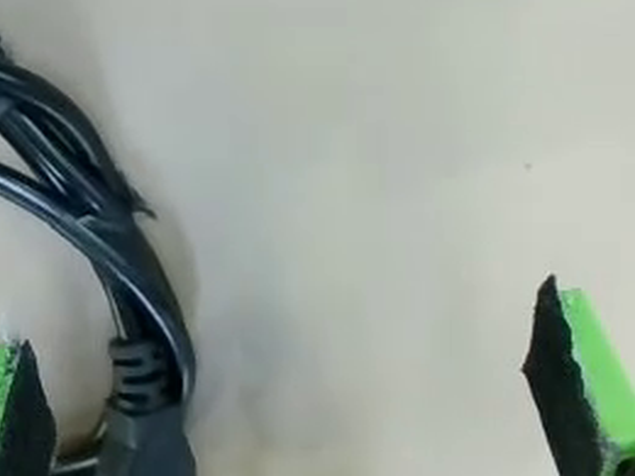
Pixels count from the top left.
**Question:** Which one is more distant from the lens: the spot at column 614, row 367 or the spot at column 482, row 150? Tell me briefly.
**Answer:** Farther: the spot at column 482, row 150

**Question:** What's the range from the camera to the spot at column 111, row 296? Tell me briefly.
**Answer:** Somewhere near 7.5in.

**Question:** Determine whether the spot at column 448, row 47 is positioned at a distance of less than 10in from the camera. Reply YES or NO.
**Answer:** YES

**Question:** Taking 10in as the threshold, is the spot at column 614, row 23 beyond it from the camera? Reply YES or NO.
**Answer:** NO

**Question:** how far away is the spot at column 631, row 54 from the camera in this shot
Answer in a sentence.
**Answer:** I'd estimate 7.6in.

